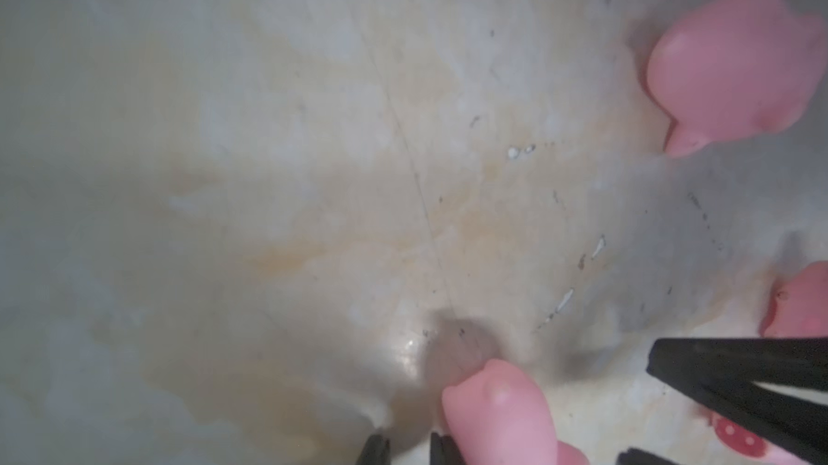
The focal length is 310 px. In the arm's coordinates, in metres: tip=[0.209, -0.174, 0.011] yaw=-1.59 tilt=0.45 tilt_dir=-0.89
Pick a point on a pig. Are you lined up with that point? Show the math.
Pig: pixel (500, 431)
Spot straight below the gripper: (398, 438)
Error right in the picture ≈ 0.021 m
Error up in the picture ≈ 0.012 m
Picture right, in the arm's axes = (cos(yaw), sin(yaw)) = (cos(-1.59), sin(-1.59)) = (-0.019, -1.000)
Picture up, in the arm's axes = (-sin(yaw), cos(yaw)) = (1.000, -0.019)
Move = error right × picture right + error up × picture up = 0.021 × (-0.019, -1.000) + 0.012 × (1.000, -0.019) = (0.012, -0.021) m
New position = tip + move = (0.209, -0.174) + (0.012, -0.021) = (0.221, -0.195) m
Length of the move = √(0.012² + (-0.021)²) = 0.024 m
Lined up (within 0.02 m)? 0.024 ≥ 0.02, so no
